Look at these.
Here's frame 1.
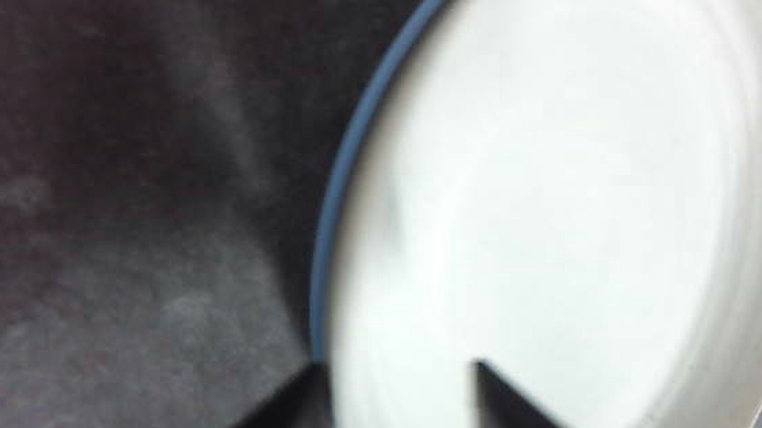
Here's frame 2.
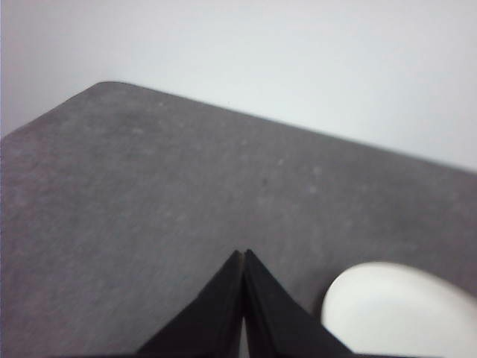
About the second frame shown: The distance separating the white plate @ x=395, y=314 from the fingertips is 27.8 cm.
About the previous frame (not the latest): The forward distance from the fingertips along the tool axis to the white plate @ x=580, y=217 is 6.8 cm.
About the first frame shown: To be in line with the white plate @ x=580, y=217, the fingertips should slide 5.2 cm to the right.
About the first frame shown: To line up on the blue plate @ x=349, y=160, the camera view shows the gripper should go up.
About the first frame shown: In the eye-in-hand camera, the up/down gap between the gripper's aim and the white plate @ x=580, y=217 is 1.0 cm up.
